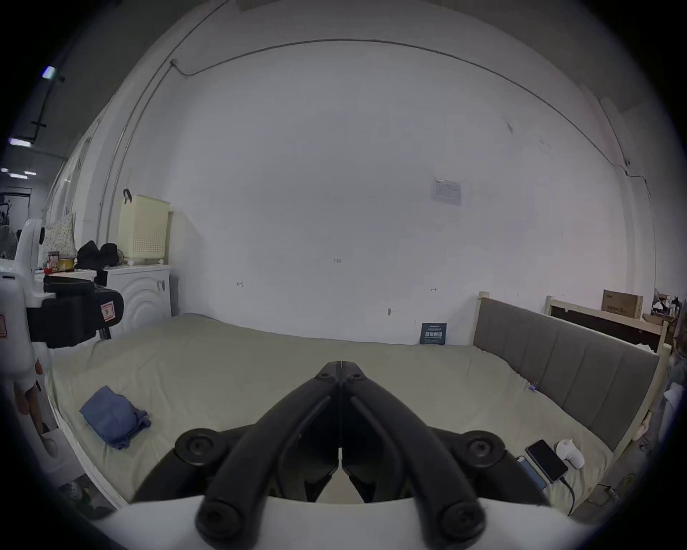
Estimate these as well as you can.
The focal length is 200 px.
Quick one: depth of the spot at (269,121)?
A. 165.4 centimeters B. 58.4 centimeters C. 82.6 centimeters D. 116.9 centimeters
D.

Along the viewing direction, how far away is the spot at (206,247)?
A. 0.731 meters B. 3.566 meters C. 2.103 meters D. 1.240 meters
D.

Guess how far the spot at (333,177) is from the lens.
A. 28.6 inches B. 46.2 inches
B.

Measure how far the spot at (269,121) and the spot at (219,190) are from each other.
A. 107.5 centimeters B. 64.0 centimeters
B.

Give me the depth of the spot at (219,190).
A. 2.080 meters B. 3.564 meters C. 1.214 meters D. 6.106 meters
C.

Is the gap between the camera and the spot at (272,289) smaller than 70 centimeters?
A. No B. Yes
A.

